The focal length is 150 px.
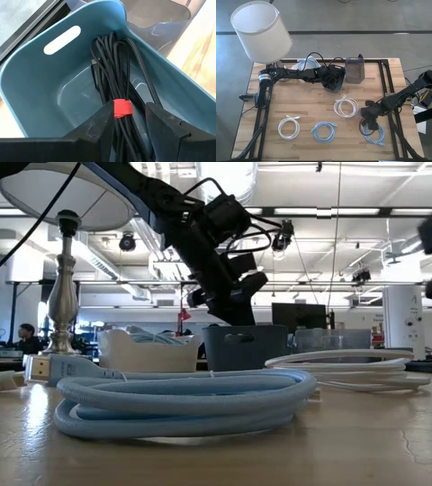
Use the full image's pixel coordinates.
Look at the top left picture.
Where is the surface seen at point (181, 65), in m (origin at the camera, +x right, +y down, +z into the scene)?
(0.108, -0.022, 0.207)

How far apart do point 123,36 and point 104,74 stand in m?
0.056

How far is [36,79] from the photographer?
0.173 m

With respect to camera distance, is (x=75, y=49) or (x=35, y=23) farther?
(x=35, y=23)

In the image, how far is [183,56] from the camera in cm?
21.1

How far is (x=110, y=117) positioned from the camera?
0.083 meters

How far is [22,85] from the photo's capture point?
0.154 metres

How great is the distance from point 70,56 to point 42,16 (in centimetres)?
12.9

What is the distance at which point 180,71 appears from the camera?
0.503 ft

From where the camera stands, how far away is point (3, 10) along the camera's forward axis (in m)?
1.616

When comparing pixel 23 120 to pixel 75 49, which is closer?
pixel 23 120

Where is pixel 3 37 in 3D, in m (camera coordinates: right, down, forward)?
(-1.016, -0.427, 1.474)

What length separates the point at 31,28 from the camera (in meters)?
0.262

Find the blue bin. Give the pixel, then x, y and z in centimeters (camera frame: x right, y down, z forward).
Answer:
[39,67], at (-7.9, -1.5, 17.4)

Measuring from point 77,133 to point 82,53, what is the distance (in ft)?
0.507

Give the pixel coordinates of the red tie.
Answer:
[123,108]

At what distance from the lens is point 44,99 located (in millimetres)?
185

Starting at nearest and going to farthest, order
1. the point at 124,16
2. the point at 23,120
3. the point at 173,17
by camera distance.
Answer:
the point at 23,120
the point at 124,16
the point at 173,17

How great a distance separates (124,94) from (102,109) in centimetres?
8.5
